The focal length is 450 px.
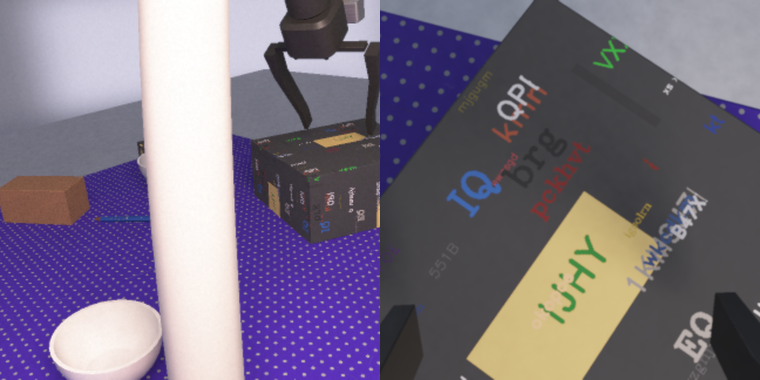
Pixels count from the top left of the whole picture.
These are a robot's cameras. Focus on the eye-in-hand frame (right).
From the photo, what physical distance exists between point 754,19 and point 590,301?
4.354 feet

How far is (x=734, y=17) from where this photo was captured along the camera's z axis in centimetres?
124.6

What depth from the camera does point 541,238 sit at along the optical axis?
5.38 inches

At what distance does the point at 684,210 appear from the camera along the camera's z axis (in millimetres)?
138

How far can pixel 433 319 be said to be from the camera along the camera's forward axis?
133 millimetres

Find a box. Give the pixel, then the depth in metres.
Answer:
(603,235), 0.137 metres

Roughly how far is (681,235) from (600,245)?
2.5 cm

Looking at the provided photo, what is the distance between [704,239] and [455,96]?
0.488ft

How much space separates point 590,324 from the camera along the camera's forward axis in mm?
133

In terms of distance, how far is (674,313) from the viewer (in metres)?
0.133

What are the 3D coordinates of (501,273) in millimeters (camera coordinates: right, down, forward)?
(-20, 25, 135)

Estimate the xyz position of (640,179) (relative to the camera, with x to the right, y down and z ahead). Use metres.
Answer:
(0.022, -0.003, 0.140)

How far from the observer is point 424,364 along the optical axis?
131mm

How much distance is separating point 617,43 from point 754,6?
1302 millimetres

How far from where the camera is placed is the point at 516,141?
0.142m
